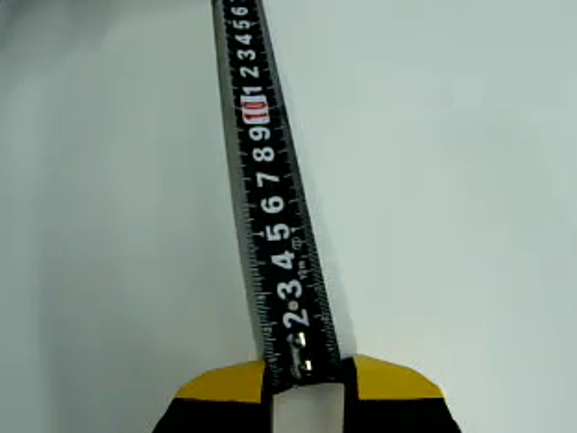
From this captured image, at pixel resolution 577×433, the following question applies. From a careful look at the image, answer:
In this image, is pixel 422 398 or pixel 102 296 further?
pixel 102 296

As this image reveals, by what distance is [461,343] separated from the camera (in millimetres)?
130

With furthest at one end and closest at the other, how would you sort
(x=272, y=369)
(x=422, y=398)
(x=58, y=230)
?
(x=58, y=230) → (x=272, y=369) → (x=422, y=398)

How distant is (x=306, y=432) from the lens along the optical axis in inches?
4.95

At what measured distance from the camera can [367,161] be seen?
0.151 meters

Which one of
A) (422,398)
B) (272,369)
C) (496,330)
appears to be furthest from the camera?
(496,330)

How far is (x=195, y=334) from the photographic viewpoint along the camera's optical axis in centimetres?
13.8

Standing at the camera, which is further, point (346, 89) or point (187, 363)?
point (346, 89)

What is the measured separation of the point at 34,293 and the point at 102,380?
1.94 inches

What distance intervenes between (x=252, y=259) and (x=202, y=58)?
102 mm

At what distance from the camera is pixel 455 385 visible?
0.414 ft

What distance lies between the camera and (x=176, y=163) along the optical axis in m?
0.156

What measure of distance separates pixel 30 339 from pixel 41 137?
0.316 ft

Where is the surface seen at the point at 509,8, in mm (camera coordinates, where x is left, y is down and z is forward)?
(-122, -112, 168)

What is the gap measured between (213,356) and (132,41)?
0.154 meters

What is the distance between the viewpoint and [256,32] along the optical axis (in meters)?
0.160

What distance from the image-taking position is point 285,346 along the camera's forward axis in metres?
0.113

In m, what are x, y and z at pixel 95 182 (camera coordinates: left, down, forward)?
(0.084, -0.013, 0.156)

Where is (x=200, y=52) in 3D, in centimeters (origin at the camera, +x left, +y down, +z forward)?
(4.3, -7.6, 17.0)

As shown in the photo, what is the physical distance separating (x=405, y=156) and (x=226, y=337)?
9.8 centimetres

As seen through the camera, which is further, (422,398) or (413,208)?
(413,208)

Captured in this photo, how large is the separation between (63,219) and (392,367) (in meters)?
0.142

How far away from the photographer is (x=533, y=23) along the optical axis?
0.541ft
